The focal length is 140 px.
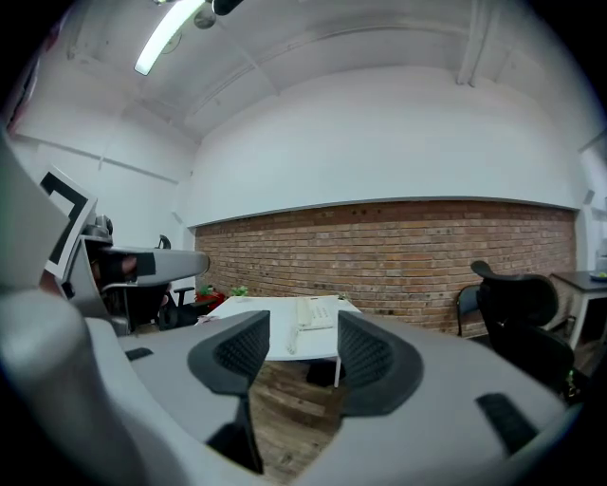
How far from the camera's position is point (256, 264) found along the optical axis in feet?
4.614

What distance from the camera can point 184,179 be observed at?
6.185ft

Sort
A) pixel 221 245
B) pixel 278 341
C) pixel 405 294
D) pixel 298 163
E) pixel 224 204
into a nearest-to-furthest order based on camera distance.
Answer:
pixel 278 341, pixel 405 294, pixel 298 163, pixel 224 204, pixel 221 245

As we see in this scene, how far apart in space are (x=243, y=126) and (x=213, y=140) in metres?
0.710

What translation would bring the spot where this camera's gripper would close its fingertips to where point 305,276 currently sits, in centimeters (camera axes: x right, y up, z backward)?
(4.3, -25.0, -107.1)

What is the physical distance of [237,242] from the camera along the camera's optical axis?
154.8cm

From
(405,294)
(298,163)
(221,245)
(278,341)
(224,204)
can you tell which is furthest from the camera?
(221,245)

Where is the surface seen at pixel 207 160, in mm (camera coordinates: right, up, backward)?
(-1445, 1222, -1799)

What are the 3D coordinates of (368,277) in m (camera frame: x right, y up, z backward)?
(0.493, -0.274, -0.982)

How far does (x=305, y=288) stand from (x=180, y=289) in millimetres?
1373

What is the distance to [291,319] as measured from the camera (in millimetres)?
631

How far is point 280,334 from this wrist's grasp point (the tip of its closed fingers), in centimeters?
50.3

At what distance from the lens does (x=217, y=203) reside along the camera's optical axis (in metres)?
1.544

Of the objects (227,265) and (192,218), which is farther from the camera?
(192,218)

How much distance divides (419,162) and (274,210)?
46.48 inches

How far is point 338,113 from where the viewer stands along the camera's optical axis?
1.023 m

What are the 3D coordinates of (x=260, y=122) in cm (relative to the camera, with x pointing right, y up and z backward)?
(-49.4, 141.2, -140.2)

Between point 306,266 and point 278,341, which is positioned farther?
point 306,266

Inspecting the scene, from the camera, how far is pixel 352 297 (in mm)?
1013

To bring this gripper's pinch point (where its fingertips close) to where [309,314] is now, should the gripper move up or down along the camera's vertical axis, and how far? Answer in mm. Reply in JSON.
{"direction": "down", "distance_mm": 270}

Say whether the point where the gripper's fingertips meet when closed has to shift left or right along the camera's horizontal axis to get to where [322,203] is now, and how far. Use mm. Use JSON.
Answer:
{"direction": "right", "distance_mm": 164}

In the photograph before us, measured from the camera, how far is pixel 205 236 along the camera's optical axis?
1.852 m

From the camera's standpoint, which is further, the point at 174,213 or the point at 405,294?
the point at 174,213

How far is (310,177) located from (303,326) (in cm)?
100.9

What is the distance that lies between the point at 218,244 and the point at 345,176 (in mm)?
1655

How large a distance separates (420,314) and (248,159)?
211.1 cm

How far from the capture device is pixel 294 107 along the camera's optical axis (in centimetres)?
122.2
